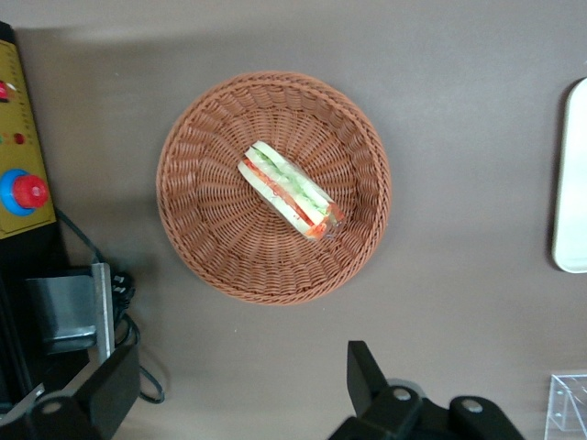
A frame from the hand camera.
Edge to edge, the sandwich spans 2 inches.
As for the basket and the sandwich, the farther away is the basket.
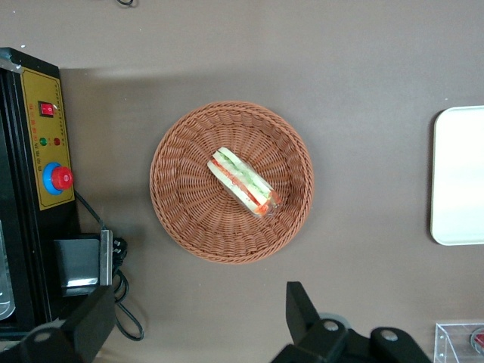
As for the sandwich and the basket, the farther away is the basket.
